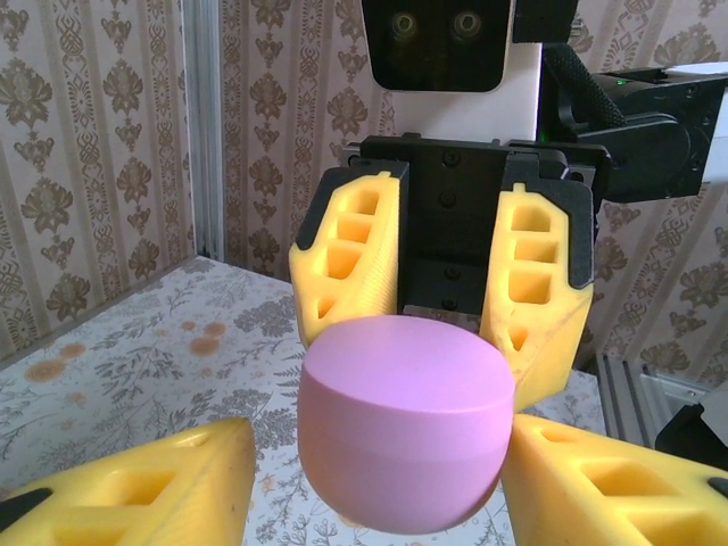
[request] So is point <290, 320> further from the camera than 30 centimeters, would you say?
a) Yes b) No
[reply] a) Yes
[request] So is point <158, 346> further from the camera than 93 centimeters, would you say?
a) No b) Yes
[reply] a) No
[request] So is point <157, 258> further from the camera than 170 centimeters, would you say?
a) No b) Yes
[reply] a) No
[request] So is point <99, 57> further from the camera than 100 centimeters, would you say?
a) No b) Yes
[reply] a) No
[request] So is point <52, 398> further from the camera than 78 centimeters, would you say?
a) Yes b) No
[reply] b) No
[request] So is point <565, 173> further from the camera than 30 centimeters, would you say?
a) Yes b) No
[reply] b) No
